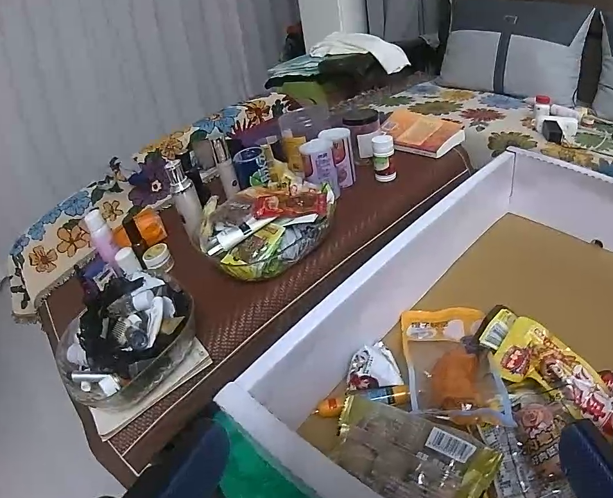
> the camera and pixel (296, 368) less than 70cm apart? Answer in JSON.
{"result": true}
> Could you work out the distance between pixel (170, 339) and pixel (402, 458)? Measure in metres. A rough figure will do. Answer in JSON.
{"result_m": 0.36}
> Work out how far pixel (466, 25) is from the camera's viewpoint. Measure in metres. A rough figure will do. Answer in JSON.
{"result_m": 1.30}
